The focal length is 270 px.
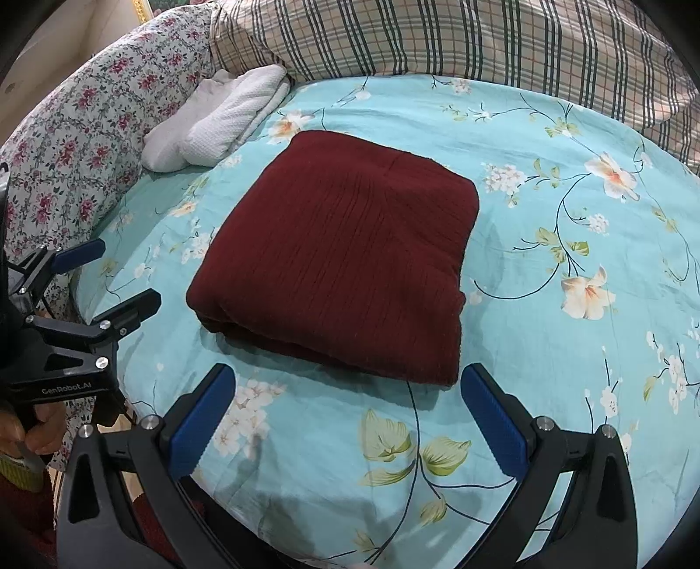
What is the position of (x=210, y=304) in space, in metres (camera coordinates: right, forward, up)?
(-0.104, 0.186, -0.012)

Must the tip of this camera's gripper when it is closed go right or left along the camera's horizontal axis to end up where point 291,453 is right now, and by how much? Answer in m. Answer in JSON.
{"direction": "left", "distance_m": 0.043}

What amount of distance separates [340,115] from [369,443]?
0.494 m

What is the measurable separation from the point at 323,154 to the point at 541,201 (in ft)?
0.885

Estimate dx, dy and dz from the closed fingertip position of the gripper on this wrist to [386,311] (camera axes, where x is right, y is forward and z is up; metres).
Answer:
(0.024, 0.042, 0.022)

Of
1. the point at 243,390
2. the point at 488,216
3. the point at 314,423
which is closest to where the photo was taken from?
the point at 314,423

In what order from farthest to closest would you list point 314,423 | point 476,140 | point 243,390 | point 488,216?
1. point 476,140
2. point 488,216
3. point 243,390
4. point 314,423

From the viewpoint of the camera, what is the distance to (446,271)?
18.4 cm

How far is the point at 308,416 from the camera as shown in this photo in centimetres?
18.6

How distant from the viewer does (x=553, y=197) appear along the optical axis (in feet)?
0.839

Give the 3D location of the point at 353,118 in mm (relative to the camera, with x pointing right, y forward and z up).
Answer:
(10, 407, 301)

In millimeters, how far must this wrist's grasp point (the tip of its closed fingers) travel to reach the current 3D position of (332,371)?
80

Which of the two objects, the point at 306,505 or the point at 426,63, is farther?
the point at 426,63

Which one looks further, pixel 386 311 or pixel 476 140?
pixel 476 140

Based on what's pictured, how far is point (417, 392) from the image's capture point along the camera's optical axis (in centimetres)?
18.4

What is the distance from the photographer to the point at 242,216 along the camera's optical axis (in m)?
0.223

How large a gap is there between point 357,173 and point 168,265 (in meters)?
0.289

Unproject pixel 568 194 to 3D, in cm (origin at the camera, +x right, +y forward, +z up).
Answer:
(28.7, 24.6, 12.3)

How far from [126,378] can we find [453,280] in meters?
0.372

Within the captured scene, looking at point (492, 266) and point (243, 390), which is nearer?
point (243, 390)

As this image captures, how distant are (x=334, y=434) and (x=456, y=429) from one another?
0.289ft

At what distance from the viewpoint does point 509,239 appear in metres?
0.244

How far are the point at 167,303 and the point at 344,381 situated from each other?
9.51 inches

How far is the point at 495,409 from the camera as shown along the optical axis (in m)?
0.080

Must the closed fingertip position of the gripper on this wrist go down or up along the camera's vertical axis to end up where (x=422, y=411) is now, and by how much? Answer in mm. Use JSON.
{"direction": "down", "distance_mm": 51}

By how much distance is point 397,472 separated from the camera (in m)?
0.153

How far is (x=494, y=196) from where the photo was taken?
0.282 meters
